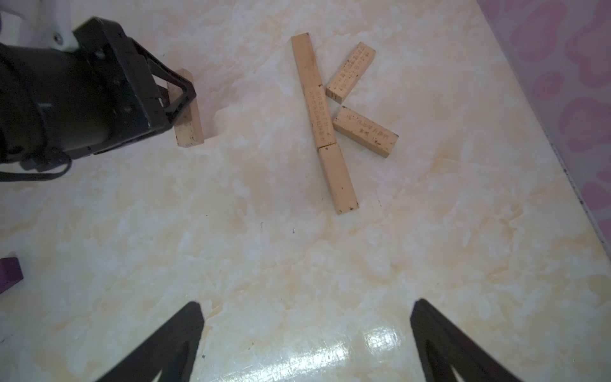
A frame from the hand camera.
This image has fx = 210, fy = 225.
The axial distance from the jaws to the plain wood building block at column 332, row 158 is one hundred seventy-seven millimetres.
To point right at the plain wood building block at column 332, row 158, I need to shift thirty-two millimetres right and nine millimetres up.
